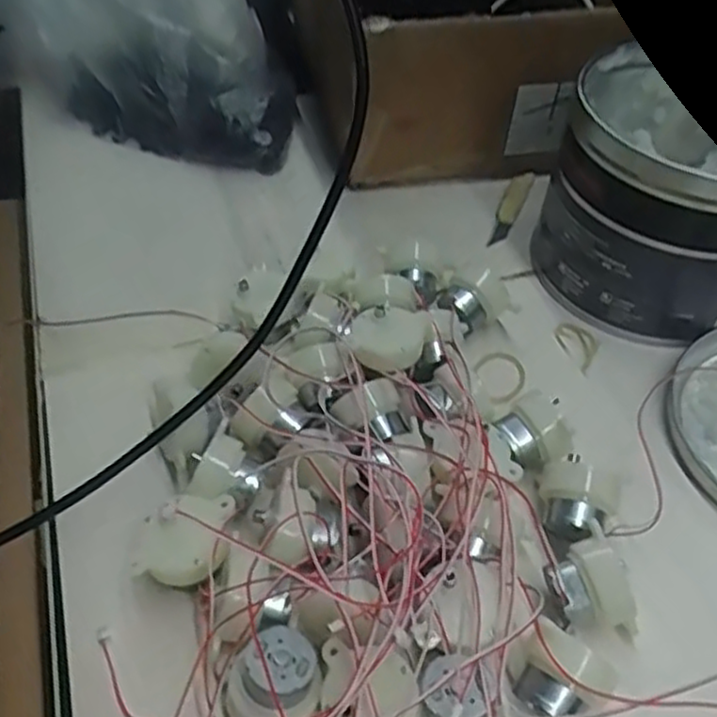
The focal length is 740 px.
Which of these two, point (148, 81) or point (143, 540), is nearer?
point (143, 540)

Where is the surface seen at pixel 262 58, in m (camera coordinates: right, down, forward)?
(-0.066, -0.204, 0.503)

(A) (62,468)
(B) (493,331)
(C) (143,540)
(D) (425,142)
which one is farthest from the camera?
(D) (425,142)

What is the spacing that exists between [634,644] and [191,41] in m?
0.416

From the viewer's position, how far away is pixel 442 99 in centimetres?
42.9

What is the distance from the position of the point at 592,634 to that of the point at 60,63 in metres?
0.468

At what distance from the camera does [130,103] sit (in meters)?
0.487

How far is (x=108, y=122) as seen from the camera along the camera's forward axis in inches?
19.68

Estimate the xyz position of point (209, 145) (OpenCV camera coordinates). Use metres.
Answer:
(-0.094, -0.135, 0.467)

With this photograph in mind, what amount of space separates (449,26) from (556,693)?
0.325 m

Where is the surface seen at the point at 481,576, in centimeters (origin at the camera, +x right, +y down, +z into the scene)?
(4.6, 8.2, 27.9)

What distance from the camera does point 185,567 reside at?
271 millimetres

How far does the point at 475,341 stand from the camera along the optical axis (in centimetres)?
37.9

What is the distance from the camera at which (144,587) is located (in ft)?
0.928

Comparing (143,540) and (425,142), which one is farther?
(425,142)

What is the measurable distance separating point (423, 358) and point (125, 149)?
0.277 m

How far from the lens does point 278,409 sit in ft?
1.026

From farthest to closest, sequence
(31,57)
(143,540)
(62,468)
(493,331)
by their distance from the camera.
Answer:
(31,57)
(493,331)
(62,468)
(143,540)

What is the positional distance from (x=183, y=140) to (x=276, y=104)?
6.5 centimetres

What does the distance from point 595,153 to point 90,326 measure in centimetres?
26.2

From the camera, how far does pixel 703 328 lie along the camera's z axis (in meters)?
0.374

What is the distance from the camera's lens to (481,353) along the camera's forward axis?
1.232 ft
